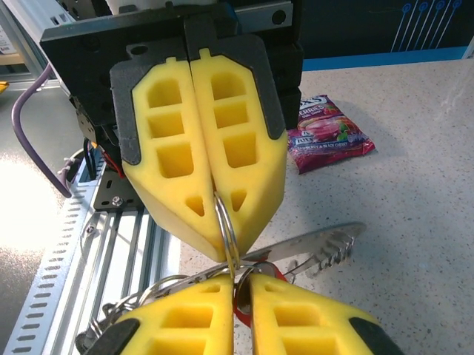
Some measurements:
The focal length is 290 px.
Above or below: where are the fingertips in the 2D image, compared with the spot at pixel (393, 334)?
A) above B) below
A)
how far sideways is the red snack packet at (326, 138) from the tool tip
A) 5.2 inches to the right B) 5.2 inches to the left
A)
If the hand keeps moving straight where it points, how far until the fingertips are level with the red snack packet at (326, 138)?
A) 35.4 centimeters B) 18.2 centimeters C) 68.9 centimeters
A)
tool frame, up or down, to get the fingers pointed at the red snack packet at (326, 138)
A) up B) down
B)
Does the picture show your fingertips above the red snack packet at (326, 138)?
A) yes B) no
B)
